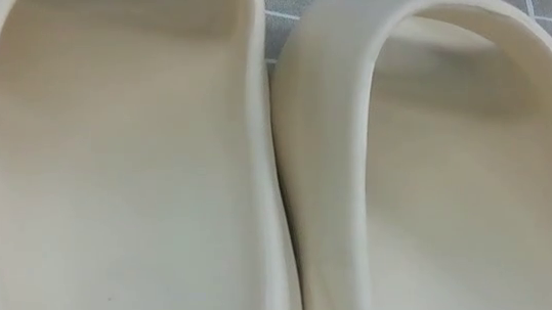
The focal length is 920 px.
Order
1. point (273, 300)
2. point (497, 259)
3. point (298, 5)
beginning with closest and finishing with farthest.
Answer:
point (273, 300), point (497, 259), point (298, 5)

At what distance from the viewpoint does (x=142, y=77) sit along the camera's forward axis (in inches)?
12.73

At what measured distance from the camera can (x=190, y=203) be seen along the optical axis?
0.923 ft

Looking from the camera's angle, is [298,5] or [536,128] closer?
[536,128]

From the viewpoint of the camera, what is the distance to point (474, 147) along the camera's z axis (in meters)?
0.320

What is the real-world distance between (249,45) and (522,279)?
0.382ft

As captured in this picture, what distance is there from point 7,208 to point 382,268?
0.110 m

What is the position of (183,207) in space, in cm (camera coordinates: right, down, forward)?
(-2.8, 1.6, 28.0)

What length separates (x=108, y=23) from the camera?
327 millimetres

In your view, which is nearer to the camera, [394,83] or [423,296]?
[423,296]

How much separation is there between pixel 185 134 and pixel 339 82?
0.057 m

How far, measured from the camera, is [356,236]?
0.823 feet

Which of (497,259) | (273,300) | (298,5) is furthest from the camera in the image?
(298,5)

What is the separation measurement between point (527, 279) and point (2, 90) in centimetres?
17.5

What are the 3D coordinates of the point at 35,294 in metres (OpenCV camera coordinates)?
(-0.063, 0.037, 0.248)

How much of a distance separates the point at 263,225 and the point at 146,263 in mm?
35

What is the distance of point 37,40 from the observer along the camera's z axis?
317 mm

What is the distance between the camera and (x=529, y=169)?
30.5 cm

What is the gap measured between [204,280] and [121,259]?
0.025 metres

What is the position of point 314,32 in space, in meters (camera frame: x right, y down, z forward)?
(0.013, -0.041, 0.315)

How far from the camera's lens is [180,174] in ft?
0.954

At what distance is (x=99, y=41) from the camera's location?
32.8cm

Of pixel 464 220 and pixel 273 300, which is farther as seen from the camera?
pixel 464 220
